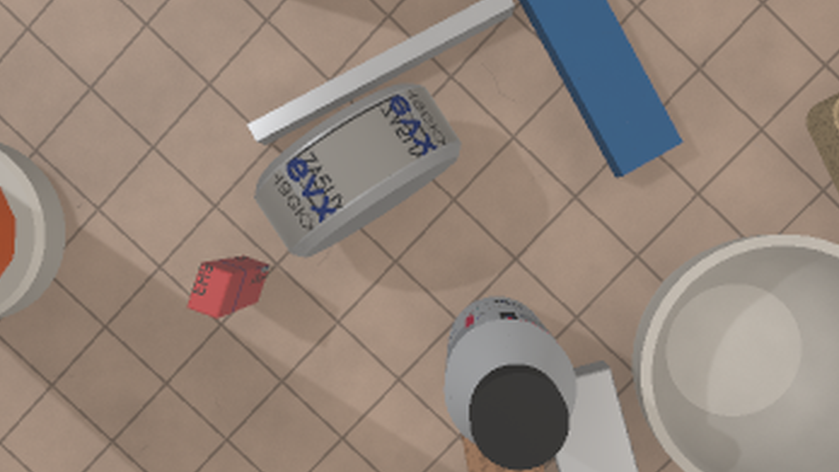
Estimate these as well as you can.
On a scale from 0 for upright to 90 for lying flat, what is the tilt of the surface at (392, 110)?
around 52°

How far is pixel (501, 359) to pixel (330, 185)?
around 3.5 inches

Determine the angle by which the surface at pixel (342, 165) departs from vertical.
around 89°

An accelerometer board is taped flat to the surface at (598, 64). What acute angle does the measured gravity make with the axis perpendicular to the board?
around 0°

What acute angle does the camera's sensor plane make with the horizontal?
around 4°

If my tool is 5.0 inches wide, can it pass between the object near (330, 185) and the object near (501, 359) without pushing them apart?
nope

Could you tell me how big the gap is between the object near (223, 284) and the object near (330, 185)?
around 0.9 inches

